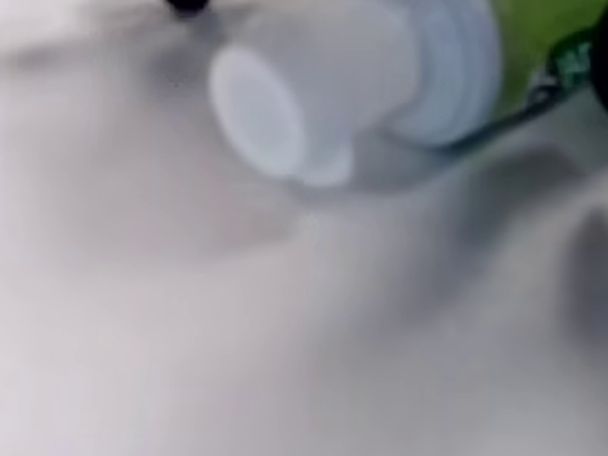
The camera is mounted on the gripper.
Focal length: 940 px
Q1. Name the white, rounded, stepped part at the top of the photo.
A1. A container's cap

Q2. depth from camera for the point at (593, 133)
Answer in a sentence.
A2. I'd say 11.9 centimetres.

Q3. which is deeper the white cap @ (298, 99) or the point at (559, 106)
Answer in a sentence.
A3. It would be the point at (559, 106).

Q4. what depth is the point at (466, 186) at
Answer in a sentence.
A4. It's about 11.3 centimetres away.

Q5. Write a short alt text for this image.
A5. Blurry white-capped green container on pale surface

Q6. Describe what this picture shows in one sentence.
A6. A blurry close-up shows a green container with a white cap lying on its side on a pale surface, with a dark strap or cord beside it.

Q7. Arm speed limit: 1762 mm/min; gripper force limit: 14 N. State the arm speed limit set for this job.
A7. 1762 mm/min

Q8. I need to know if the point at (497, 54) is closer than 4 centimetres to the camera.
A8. no

